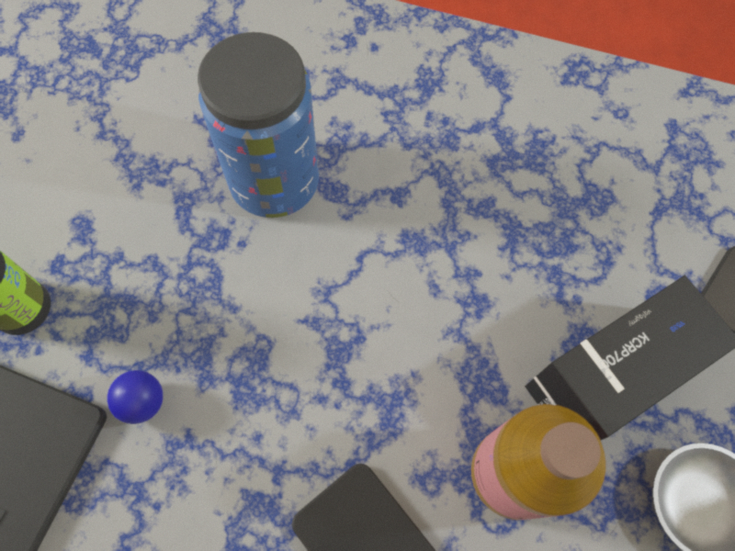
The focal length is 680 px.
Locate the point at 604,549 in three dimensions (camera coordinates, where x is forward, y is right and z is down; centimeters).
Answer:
(49.7, 17.3, 20.0)

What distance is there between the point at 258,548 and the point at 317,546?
0.04 m

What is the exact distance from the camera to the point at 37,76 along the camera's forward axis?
0.63 metres

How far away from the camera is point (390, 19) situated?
0.67 metres

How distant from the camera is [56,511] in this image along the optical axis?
19.41 inches

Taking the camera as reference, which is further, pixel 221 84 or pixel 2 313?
pixel 2 313

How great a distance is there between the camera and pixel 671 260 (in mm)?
581

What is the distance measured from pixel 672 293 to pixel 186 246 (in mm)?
382

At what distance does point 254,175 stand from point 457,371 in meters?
0.22

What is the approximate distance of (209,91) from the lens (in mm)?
456

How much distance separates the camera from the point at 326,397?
53.3cm

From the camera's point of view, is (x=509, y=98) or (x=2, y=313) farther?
(x=509, y=98)

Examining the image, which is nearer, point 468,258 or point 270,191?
point 270,191

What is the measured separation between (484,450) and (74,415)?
0.995ft

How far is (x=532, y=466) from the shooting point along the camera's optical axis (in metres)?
0.40

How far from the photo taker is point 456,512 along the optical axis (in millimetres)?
504

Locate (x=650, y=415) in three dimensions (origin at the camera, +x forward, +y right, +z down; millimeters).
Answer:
(533, 221, 109)
